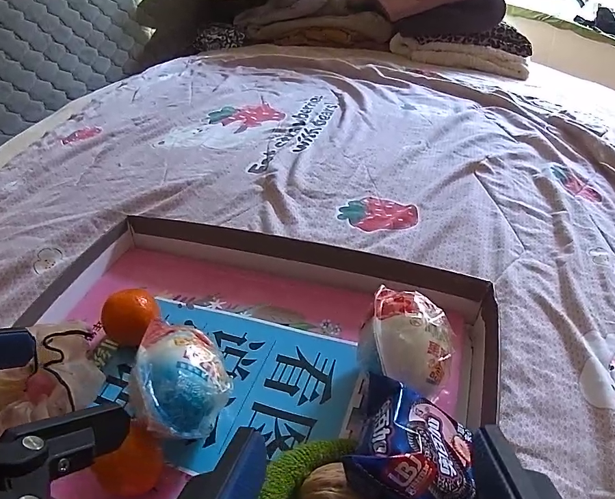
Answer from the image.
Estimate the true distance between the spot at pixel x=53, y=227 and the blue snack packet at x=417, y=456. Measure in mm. approximately 405 mm
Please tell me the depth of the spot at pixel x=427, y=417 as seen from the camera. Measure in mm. approximately 166 mm
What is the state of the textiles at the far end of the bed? Folded and stacked
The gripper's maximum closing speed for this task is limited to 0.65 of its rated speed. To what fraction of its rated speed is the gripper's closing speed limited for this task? The gripper's closing speed is limited to 0.65 of its rated speed.
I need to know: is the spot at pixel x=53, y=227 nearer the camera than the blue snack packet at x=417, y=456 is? no
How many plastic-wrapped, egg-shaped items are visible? Two
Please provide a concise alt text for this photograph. A shallow box containing assorted small items rests on a bed with a pink patterned cover, with gripper parts visible in the foreground.
